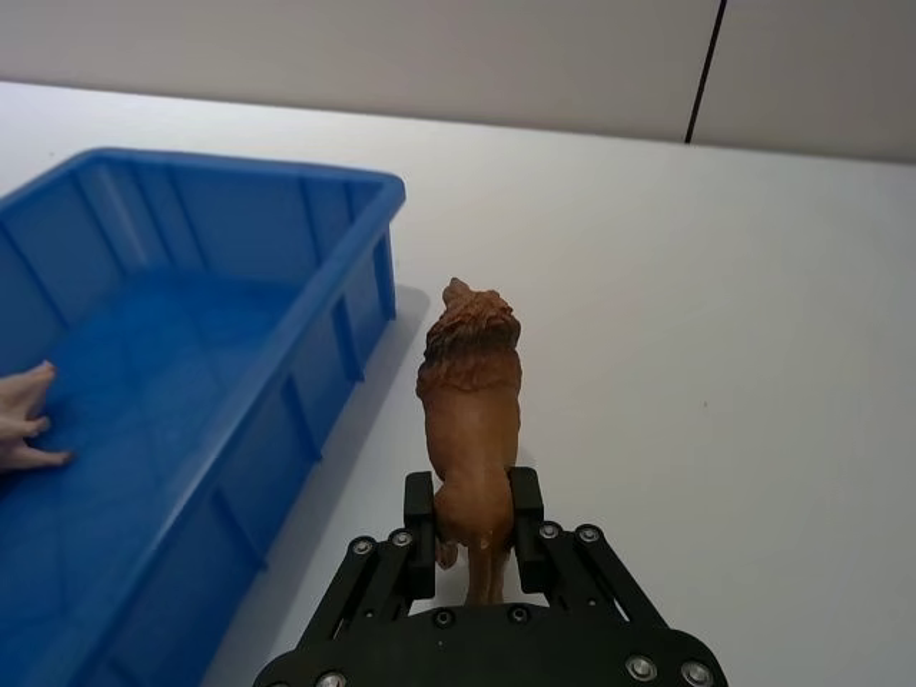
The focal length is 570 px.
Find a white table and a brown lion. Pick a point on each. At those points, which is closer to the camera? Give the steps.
White table: pixel (744, 285), depth ≈ 31.2 cm
Brown lion: pixel (474, 385), depth ≈ 17.1 cm
Compare the depths: 17.1 < 31.2
Answer: brown lion
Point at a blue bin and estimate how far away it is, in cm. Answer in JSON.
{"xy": [256, 178], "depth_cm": 27.4}
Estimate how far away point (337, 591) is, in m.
0.129
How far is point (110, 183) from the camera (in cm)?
29.2
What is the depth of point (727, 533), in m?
0.210
